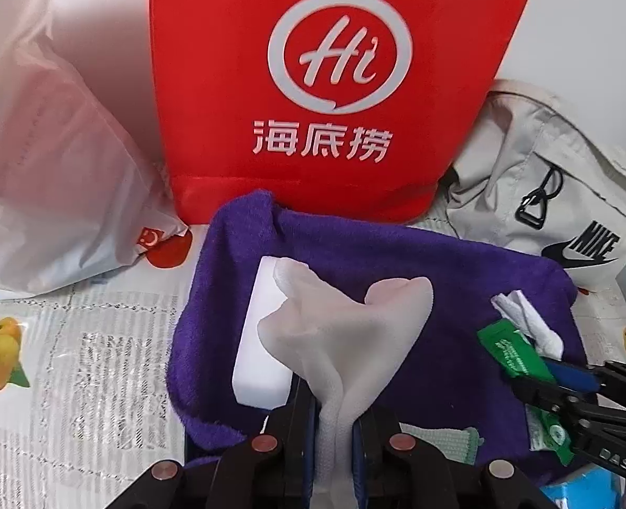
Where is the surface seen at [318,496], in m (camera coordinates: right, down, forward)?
(0.001, 0.090, 0.096)

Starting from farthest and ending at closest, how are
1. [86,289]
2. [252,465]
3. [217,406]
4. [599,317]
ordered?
1. [599,317]
2. [86,289]
3. [217,406]
4. [252,465]

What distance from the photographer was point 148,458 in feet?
0.496

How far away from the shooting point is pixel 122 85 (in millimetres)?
219

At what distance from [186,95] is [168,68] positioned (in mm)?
23

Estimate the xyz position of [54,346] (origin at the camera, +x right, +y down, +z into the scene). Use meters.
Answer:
(-0.197, 0.060, 0.178)

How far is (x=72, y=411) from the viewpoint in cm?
15.5

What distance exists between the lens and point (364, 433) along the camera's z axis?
0.078 metres

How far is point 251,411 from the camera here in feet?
0.574

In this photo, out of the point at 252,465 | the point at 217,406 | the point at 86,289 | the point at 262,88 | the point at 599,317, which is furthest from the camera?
the point at 599,317

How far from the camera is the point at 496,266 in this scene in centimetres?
27.0

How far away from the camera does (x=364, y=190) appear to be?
0.256 metres

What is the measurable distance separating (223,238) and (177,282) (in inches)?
2.07

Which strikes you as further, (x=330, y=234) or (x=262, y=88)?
(x=330, y=234)

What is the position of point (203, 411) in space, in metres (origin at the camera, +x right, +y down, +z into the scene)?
(-0.058, 0.079, 0.146)

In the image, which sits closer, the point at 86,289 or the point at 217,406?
the point at 217,406

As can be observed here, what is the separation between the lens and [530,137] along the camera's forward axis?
0.223 m

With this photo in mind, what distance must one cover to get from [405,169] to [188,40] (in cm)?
18.2

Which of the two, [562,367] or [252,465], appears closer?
[252,465]

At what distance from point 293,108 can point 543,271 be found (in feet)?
0.915

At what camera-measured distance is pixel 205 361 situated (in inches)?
6.68

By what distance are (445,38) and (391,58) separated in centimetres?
3.8

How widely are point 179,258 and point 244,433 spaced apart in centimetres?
14.8
